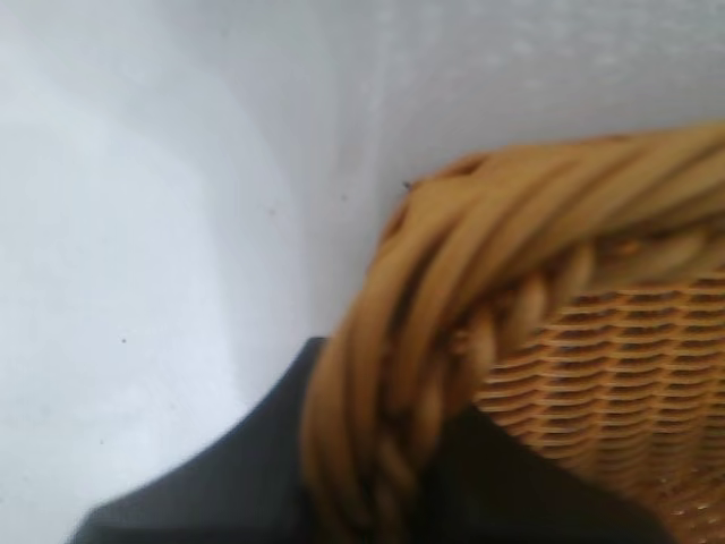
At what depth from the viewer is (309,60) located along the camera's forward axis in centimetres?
14.0

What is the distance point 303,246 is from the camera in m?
0.160

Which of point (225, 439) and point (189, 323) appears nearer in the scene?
point (225, 439)

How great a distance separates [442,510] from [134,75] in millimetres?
114

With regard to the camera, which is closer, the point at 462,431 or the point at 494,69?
the point at 462,431

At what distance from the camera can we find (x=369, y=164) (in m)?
0.155

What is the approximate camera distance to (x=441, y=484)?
2.63 inches

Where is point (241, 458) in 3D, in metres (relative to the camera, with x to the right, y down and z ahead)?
(-0.015, 0.025, 0.072)

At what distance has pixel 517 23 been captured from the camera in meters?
0.149

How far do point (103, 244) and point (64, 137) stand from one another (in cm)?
2.7

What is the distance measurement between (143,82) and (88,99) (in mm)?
12

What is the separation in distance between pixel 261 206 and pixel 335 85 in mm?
36

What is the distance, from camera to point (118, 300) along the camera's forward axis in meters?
0.154

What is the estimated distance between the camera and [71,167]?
0.450 feet

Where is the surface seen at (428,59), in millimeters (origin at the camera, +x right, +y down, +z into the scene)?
(16, -49, 147)

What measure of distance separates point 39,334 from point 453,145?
0.393 ft

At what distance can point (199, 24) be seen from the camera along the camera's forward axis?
0.429 feet

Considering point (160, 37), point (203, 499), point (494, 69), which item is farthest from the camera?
point (494, 69)

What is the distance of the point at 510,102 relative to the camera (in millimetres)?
158

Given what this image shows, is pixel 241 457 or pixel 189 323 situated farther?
pixel 189 323

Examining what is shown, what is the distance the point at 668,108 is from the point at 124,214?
0.504 ft

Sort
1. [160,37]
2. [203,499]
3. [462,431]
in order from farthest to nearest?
[160,37]
[462,431]
[203,499]

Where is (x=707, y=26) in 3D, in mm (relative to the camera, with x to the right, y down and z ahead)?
(95, -63, 163)
